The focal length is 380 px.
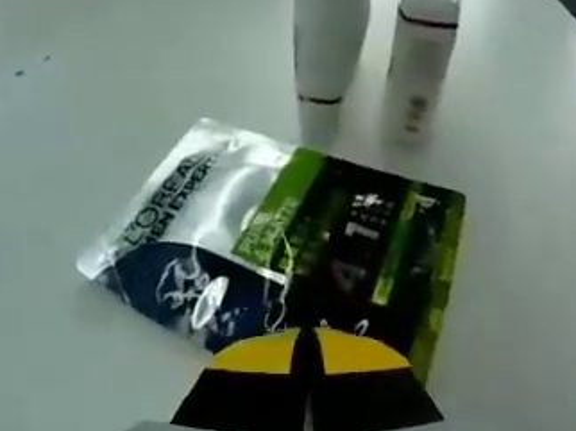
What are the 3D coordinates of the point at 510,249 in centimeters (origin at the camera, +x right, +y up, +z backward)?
(11.0, -2.1, -16.6)

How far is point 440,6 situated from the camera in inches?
5.36

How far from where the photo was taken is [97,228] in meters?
0.182

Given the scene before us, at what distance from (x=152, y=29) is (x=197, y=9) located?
0.054 metres

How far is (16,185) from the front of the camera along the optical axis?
0.200 metres

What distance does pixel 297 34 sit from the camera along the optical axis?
16.1 centimetres

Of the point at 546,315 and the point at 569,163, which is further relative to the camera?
the point at 569,163

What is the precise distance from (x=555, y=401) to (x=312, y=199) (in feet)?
0.497

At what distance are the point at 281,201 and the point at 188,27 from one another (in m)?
0.227

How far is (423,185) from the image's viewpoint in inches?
7.33

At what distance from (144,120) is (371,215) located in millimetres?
157

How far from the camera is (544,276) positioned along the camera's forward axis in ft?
0.509

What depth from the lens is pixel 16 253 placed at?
172mm

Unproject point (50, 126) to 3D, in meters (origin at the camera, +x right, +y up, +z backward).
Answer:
(-0.175, 0.059, -0.234)

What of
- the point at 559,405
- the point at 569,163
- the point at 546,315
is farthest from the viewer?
the point at 569,163

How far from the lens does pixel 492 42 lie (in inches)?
11.48

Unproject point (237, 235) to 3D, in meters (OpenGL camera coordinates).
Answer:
(-0.023, -0.009, -0.172)

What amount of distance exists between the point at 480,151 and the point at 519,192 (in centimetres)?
3.7

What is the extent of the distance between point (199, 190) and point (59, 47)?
27.4 cm

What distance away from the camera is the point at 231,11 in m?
0.328

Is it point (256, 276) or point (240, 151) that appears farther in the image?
point (240, 151)

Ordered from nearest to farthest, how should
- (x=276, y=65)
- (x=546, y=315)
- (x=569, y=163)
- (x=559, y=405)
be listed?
(x=559, y=405) < (x=546, y=315) < (x=569, y=163) < (x=276, y=65)
